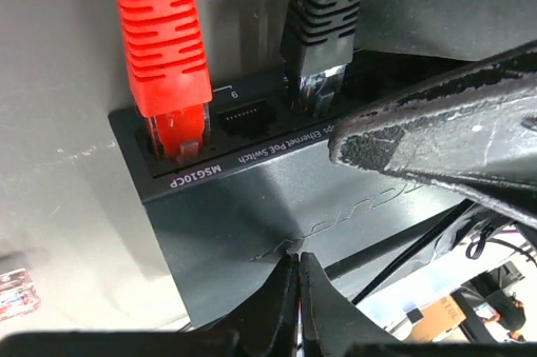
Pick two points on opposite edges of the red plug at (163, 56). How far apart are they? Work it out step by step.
Physical size ≈ 1.3 cm
Edge pixels: (127, 63), (204, 49)
Size in the image = √((204 - 127)² + (63 - 49)²) = 78 px
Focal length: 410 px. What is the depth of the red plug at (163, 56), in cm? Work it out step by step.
Depth = focal length · physical size / size in the image = 410 · 1.3 / 78 = 6.8 cm
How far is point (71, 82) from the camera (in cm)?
8.0
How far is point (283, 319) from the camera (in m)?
0.09
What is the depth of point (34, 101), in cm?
7.9
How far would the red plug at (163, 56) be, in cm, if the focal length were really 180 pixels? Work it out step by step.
Depth = focal length · physical size / size in the image = 180 · 1.3 / 78 = 3.0 cm
